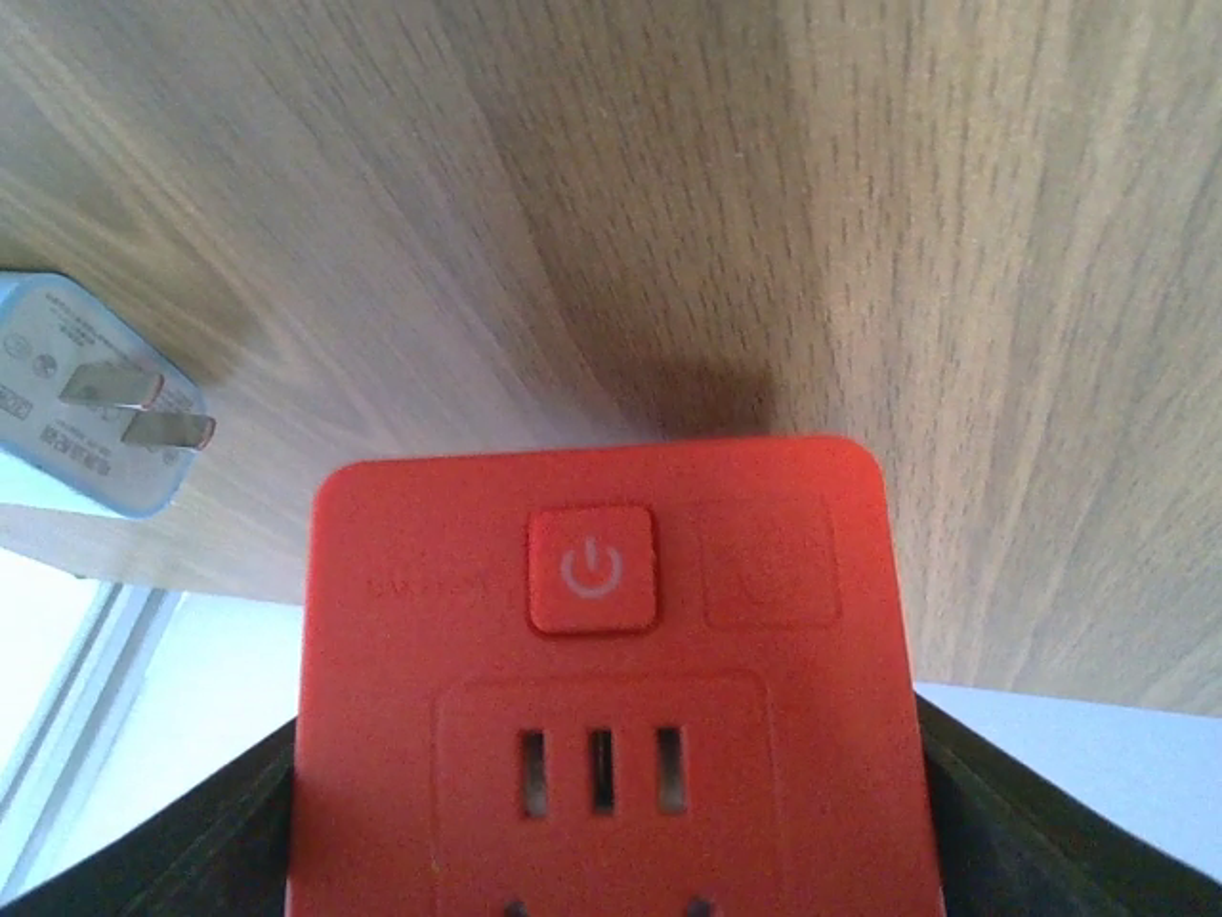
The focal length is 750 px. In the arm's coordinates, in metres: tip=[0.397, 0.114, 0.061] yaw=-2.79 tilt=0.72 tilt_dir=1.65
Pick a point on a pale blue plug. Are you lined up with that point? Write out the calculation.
Pale blue plug: at (77, 392)
Going straight down, the gripper lands at: (679, 425)
Offset right in the picture ≈ -0.090 m
Offset up in the picture ≈ 0.004 m
Picture right, in the arm's axes = (cos(yaw), sin(yaw)) = (cos(-2.79), sin(-2.79)) = (-0.939, -0.344)
Picture up, in the arm's axes = (-sin(yaw), cos(yaw)) = (0.344, -0.939)
Move = offset right · picture right + offset up · picture up = -0.090 · (-0.939, -0.344) + 0.004 · (0.344, -0.939) = (0.086, 0.027) m
Goal = tip + move = (0.397, 0.114) + (0.086, 0.027) = (0.483, 0.141) m
Distance to move = √(0.086² + 0.027²) = 0.090 m
Lined up (within 0.02 m)? 0.090 ≥ 0.02, so no
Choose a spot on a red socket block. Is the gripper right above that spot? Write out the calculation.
Red socket block: at (598, 763)
Going straight down, the gripper lands at: (679, 425)
Offset right in the picture ≈ 0.000 m
Offset up in the picture ≈ 0.022 m (as if seen from straight overhead; perspective puts the point's pixel below the landing spot)
Picture right, in the arm's axes = (cos(yaw), sin(yaw)) = (cos(-2.79), sin(-2.79)) = (-0.939, -0.344)
Picture up, in the arm's axes = (-sin(yaw), cos(yaw)) = (0.344, -0.939)
Move = offset right · picture right + offset up · picture up = 0.000 · (-0.939, -0.344) + 0.022 · (0.344, -0.939) = (0.008, -0.021) m
Goal = tip + move = (0.397, 0.114) + (0.008, -0.021) = (0.405, 0.093) m
Distance to move = √(0.008² + (-0.021)²) = 0.022 m
Lined up (within 0.02 m)? 0.022 ≥ 0.02, so no
